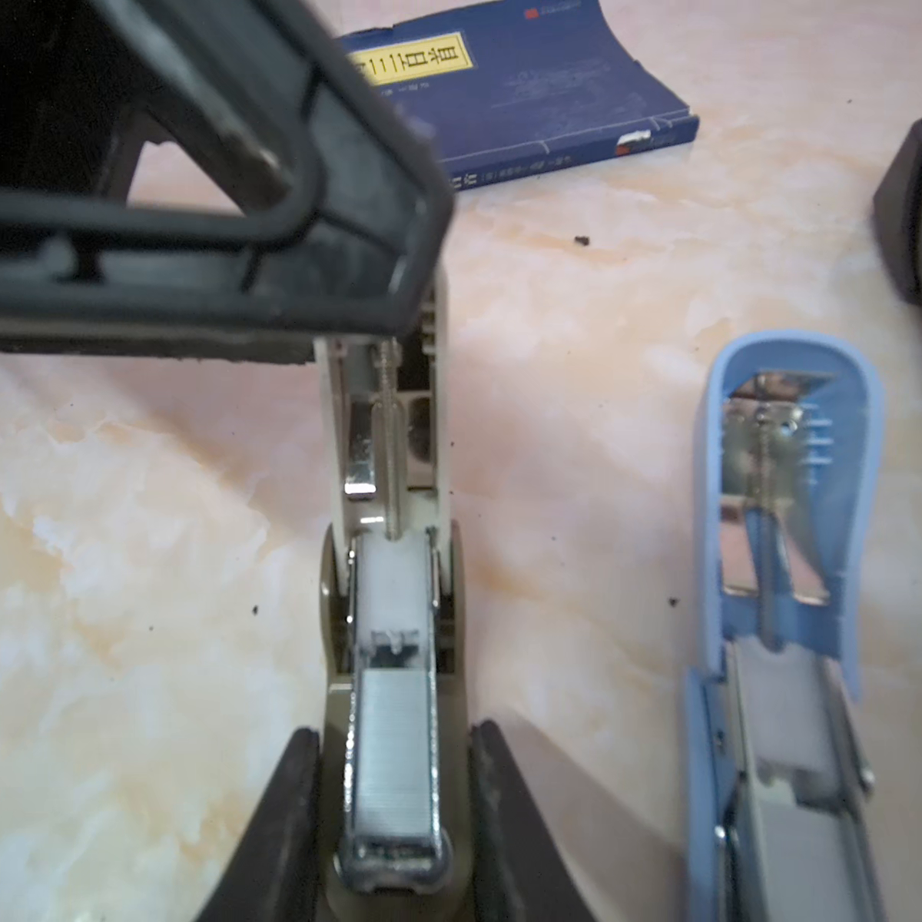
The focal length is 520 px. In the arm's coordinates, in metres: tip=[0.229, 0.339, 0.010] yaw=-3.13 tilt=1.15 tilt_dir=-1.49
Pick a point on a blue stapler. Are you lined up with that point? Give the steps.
Blue stapler: at (789, 424)
Spot straight below the gripper: (381, 757)
Error right in the picture ≈ 0.083 m
Error up in the picture ≈ 0.048 m
Picture right, in the arm's axes = (cos(yaw), sin(yaw)) = (cos(-3.13), sin(-3.13)) = (-1.000, -0.012)
Picture up, in the arm's axes = (-sin(yaw), cos(yaw)) = (0.012, -1.000)
Move = error right × picture right + error up × picture up = 0.083 × (-1.000, -0.012) + 0.048 × (0.012, -1.000) = (-0.082, -0.049) m
Target = tip + move = (0.229, 0.339) + (-0.082, -0.049) = (0.147, 0.290) m
Length of the move = √((-0.082)² + (-0.049)²) = 0.096 m
Lined up (within 0.02 m)? 0.096 ≥ 0.02, so no
